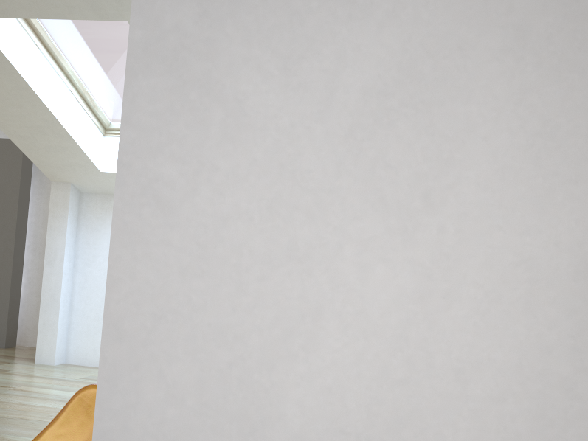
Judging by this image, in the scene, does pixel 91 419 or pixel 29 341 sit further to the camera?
pixel 29 341

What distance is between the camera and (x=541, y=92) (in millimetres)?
256

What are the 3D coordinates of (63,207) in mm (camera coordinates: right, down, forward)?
(-2161, -112, 6331)

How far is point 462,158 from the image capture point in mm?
259

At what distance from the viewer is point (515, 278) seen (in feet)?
0.82

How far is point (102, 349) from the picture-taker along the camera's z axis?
0.93ft

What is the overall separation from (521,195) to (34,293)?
25.6 ft

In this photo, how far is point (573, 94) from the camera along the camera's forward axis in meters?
0.25

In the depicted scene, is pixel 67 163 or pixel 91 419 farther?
pixel 67 163

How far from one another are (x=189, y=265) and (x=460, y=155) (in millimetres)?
121

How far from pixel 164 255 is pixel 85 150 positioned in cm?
580

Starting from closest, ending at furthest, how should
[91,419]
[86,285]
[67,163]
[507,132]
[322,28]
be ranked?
[507,132] < [322,28] < [91,419] < [67,163] < [86,285]

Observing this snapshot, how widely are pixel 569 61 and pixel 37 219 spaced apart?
783 cm

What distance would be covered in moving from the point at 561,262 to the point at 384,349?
8cm

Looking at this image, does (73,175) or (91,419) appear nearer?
(91,419)

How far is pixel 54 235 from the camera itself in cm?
632

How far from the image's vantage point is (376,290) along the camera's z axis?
0.26 meters

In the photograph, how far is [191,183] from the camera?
0.93 ft

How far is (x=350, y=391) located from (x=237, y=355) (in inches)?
1.9

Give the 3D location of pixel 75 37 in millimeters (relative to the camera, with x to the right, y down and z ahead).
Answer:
(-1596, -1331, 5050)

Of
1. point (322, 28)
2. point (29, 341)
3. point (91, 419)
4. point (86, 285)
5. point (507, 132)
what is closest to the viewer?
point (507, 132)

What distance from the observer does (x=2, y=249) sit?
721cm

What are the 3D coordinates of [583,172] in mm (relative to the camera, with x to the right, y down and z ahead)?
(112, -18, 248)
